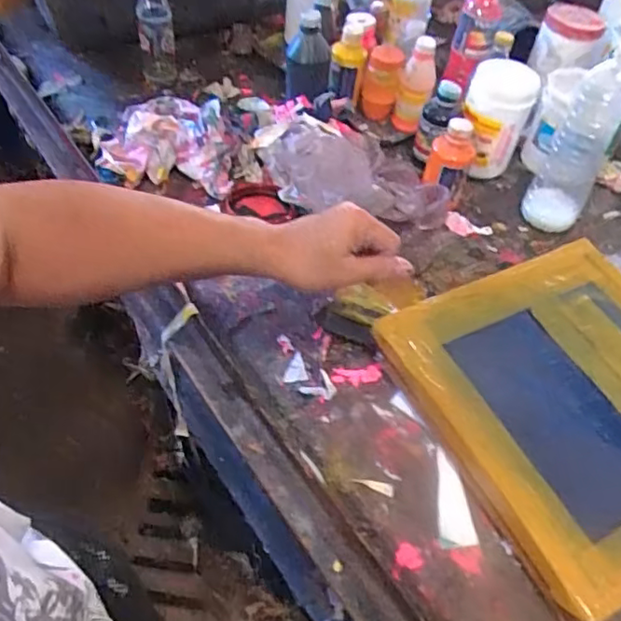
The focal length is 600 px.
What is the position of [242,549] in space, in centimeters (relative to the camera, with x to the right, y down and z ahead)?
(-16.5, 58.3, 145.4)

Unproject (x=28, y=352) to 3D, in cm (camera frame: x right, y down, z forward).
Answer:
(-86.0, 12.9, 182.0)

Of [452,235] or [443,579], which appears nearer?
[443,579]

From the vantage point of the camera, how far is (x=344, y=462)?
0.607 meters

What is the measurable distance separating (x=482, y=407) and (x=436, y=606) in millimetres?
192

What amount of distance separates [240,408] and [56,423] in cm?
132.6

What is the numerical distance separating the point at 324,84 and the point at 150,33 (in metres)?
0.313

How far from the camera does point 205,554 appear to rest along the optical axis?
147.2cm

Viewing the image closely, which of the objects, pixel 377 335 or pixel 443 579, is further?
pixel 377 335

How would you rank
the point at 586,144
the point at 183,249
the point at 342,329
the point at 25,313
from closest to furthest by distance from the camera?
the point at 183,249, the point at 342,329, the point at 586,144, the point at 25,313

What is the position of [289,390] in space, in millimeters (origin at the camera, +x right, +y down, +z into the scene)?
(-23, 89, 667)

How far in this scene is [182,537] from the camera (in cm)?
150.1

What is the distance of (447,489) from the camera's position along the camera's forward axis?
593 mm

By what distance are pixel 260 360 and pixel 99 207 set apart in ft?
0.906

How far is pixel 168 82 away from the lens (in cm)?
109.1

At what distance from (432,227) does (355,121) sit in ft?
0.980

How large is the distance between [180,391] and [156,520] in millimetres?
810

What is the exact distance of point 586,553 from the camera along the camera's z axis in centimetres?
52.5

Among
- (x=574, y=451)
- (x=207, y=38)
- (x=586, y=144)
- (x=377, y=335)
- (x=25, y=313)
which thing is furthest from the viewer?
(x=25, y=313)

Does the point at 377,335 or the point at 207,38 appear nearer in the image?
the point at 377,335

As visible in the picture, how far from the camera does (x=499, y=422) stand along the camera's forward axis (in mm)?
601

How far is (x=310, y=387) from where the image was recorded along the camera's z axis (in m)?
0.667

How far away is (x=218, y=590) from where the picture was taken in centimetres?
141.8
